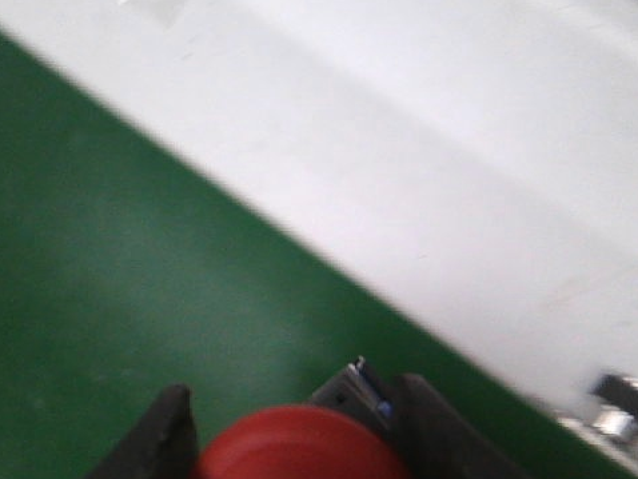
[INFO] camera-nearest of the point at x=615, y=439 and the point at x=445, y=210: point at x=615, y=439
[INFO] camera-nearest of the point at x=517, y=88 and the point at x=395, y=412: point at x=395, y=412
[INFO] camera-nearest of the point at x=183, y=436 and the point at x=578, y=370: point at x=183, y=436
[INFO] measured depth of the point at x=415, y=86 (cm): 29.6
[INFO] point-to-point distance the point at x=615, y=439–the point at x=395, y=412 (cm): 14.9
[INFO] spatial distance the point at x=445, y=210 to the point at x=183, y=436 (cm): 21.0
